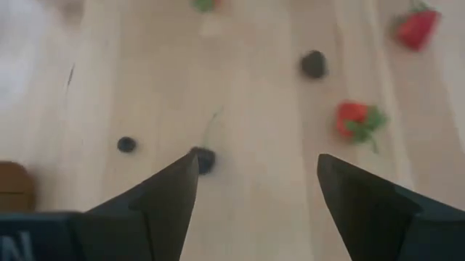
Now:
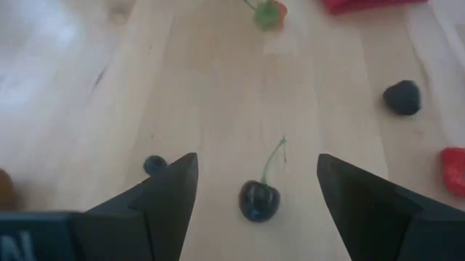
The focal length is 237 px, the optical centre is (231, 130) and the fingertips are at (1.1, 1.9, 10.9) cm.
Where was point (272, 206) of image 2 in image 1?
[211, 163]
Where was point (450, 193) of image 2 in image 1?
[340, 137]
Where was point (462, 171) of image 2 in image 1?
[352, 120]
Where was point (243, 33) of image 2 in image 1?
[184, 18]
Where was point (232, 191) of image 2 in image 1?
[180, 154]
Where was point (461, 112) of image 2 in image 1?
[361, 69]
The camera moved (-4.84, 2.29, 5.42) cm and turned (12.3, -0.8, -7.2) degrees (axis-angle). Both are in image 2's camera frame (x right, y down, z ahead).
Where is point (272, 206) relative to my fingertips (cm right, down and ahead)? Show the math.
Match in image 1: (211, 163)
Lens distortion: small
With the camera's turn undone = (211, 163) rotated by (-12.3, 0.8, 7.2) degrees = (206, 214)
Disparity in x = 206 - 272 = -66 px
Pixels from centre = 206 - 231 = -25 px
Depth = (focal length * move right - pixels from centre * move ahead) / disparity = (237 * (-4.84) - (-25) * 5.42) / (-66) = (-1147.08 - (-135.5)) / (-66) = -1011.58 / (-66) = 15.3 cm
Right of the camera = (x - centre x) * depth / focal length = (272 - 231) * 15.3 / 237 = 2.6 cm
Down from the camera = (y - centre y) * depth / focal length = (206 - 130) * 15.3 / 237 = 4.9 cm
Offset = (right, down, depth) - fingertips = (2.6, 4.9, 15.3) - (1.1, 1.9, 10.9) = (1.5, 3.0, 4.4) cm
Between the fingers? no
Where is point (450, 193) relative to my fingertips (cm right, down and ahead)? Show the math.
Match in image 1: (340, 137)
Lens distortion: small
With the camera's turn undone = (340, 137) rotated by (-12.3, 0.8, 7.2) degrees = (343, 204)
Disparity in x = 343 - 450 = -107 px
Pixels from centre = 343 - 231 = 112 px
Depth = (focal length * move right - pixels from centre * move ahead) / disparity = (237 * (-4.84) - 112 * 5.42) / (-107) = (-1147.08 - 607.04) / (-107) = -1754.12 / (-107) = 16.4 cm
Right of the camera ~ 15.3 cm
Down from the camera ~ 4.4 cm
Offset = (right, down, depth) - fingertips = (15.3, 4.4, 16.4) - (1.1, 1.9, 10.9) = (14.2, 2.5, 5.5) cm
Between the fingers? no
